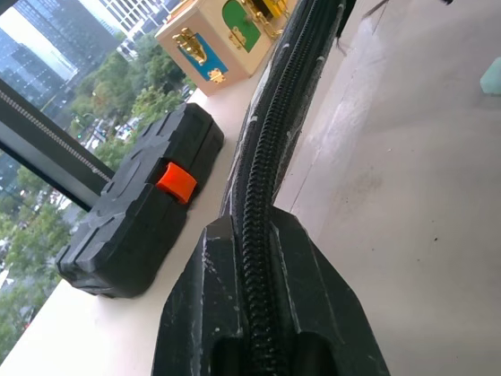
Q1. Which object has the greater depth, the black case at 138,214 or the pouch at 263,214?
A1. My answer is the black case.

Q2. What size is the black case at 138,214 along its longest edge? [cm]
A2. 20.8 centimetres end to end.

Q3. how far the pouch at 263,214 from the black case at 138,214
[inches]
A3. The distance is about 9.1 inches.

